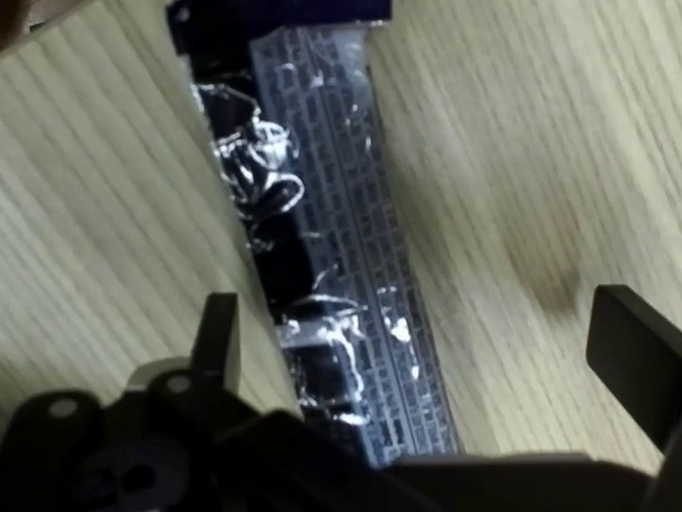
Q: Estimate, in the real 3D scene, the distance from point (677,306) to the long dark wrapped bar located at (321,222). I need it in centimeters.
A: The distance of point (677,306) from the long dark wrapped bar located at (321,222) is about 10.3 cm.
Q: Compute the depth of point (322,149) in camera coordinates. I need it in centimeters.
A: The depth at point (322,149) is 13.8 cm.
Q: Is the long dark wrapped bar located at (321,222) farther from the camera than point (426,232), or is it the other way around?
A: In terms of distance to the camera, between the long dark wrapped bar located at (321,222) and point (426,232) the larger belongs to point (426,232).
